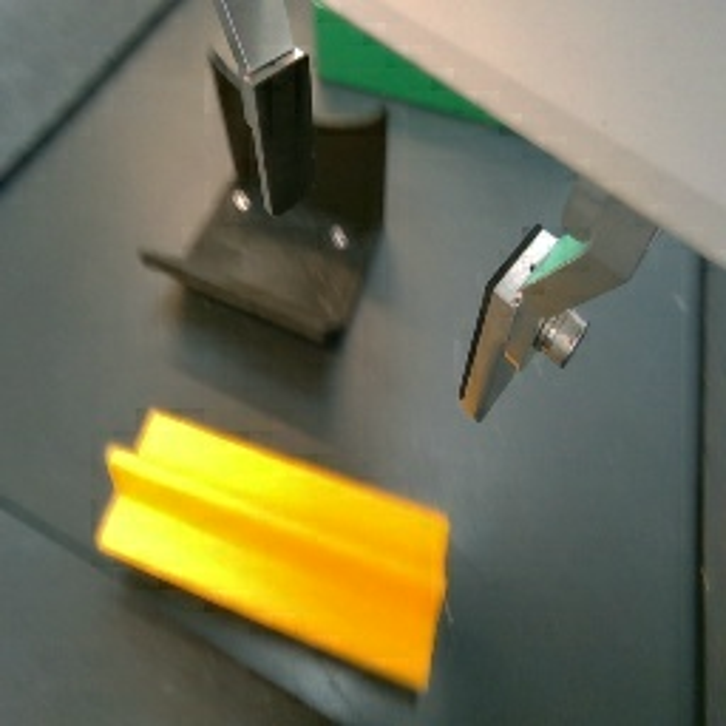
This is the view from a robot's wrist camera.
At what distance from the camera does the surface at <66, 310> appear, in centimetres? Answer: 29.5
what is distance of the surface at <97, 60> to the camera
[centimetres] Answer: 39.2
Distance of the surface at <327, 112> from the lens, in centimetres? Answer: 37.5
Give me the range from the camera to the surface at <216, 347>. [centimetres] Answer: 28.0
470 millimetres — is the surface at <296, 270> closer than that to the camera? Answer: Yes
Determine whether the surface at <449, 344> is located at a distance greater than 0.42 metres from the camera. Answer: No
